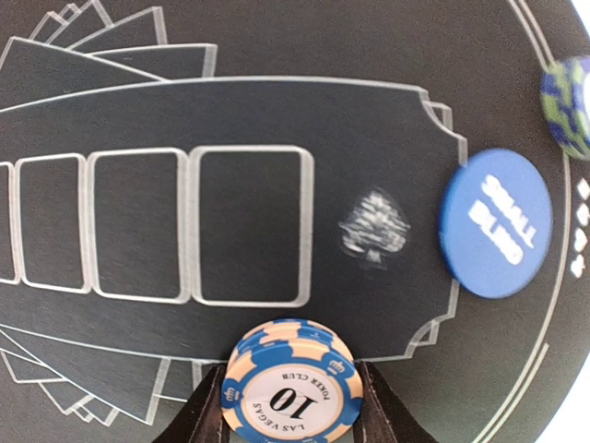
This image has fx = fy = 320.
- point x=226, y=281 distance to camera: 91 mm
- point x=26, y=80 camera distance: 81 mm
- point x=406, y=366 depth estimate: 95 mm
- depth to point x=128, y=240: 89 mm
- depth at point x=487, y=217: 87 mm
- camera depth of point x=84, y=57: 82 mm
